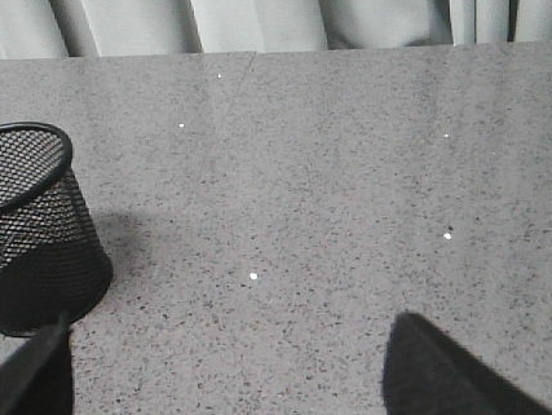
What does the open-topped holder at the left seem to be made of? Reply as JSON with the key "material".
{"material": "metal mesh"}
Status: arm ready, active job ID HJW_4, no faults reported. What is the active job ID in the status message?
HJW_4
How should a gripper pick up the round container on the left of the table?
Gently pinch its upper rim
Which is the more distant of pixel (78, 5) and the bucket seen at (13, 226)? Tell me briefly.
Pixel (78, 5) is the farther one.
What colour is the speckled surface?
Grey
